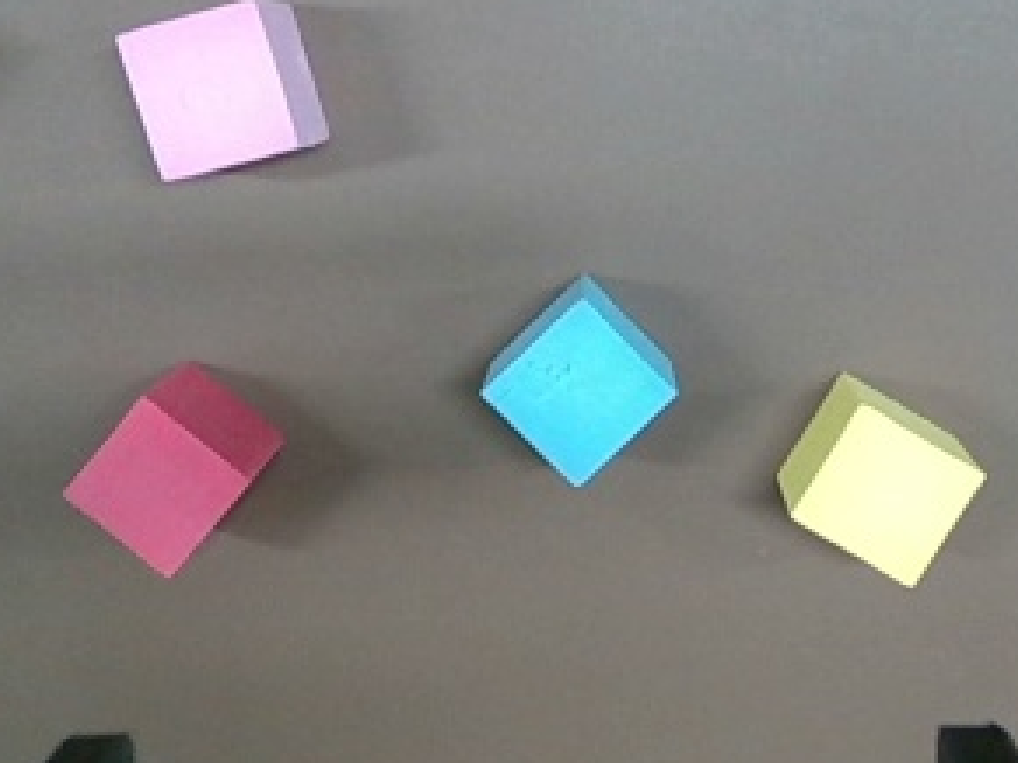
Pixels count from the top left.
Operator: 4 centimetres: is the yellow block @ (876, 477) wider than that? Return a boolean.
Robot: true
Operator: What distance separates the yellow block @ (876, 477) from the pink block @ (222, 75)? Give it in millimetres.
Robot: Between the yellow block @ (876, 477) and the pink block @ (222, 75), the distance is 319 millimetres.
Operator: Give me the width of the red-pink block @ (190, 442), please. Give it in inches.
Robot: The red-pink block @ (190, 442) measures 3.0 inches across.
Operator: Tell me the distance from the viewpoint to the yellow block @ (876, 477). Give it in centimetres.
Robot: Seen from the camera, the yellow block @ (876, 477) lies at a depth of 57.7 centimetres.
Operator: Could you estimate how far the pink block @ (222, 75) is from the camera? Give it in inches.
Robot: The z-distance from the camera to the pink block @ (222, 75) is 21.6 inches.
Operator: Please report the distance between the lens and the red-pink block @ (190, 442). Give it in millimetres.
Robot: From the viewpoint of this photo, the red-pink block @ (190, 442) is 572 millimetres away.
